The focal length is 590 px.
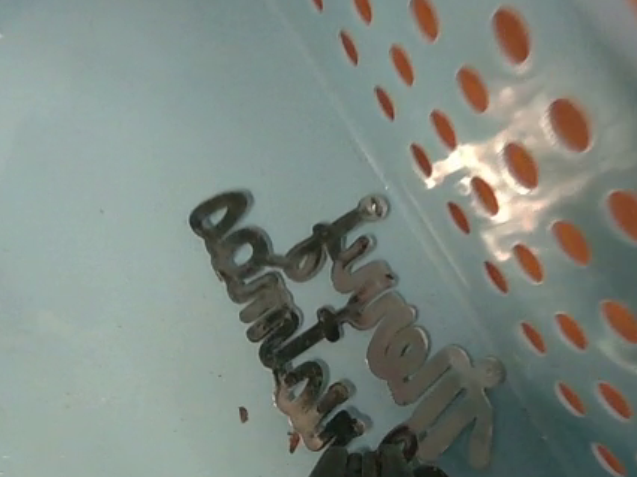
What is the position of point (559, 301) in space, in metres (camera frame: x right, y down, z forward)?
(0.044, 0.011, 0.103)

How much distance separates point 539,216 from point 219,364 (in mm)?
80

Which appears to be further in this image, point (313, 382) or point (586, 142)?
point (313, 382)

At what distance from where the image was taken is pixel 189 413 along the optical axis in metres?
0.135

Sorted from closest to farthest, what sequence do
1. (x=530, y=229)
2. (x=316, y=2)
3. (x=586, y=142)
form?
(x=586, y=142)
(x=530, y=229)
(x=316, y=2)

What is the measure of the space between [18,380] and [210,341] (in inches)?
1.71

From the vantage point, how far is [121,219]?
0.471 feet

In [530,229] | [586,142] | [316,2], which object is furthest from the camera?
[316,2]

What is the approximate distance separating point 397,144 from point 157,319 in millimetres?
69

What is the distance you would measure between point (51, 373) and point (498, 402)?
105mm

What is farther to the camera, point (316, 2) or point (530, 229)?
point (316, 2)

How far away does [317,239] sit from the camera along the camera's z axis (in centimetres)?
14.4

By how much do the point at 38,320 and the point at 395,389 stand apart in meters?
0.085

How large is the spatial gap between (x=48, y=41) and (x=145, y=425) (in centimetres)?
9.8

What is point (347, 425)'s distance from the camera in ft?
0.443

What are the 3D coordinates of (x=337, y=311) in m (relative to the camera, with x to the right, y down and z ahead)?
(0.005, 0.018, 0.140)

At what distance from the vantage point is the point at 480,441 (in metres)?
0.135

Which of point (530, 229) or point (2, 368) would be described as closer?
point (530, 229)

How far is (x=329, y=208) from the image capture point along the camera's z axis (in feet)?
0.478

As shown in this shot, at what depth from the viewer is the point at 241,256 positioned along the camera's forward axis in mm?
142

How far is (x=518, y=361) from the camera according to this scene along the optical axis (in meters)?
0.133

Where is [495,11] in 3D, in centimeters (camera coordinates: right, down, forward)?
(2.5, -3.2, 8.1)

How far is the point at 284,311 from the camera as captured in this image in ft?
0.459
